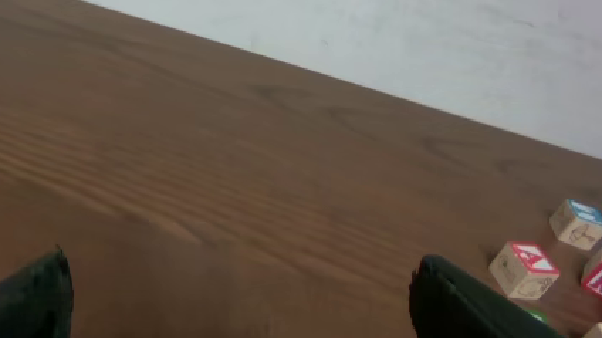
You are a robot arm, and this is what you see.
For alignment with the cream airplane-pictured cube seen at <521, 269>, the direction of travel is right.
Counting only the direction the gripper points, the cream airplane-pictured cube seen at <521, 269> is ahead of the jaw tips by 18.2 centimetres.
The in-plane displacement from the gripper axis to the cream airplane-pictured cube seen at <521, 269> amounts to 20.5 centimetres right and 17.8 centimetres down.
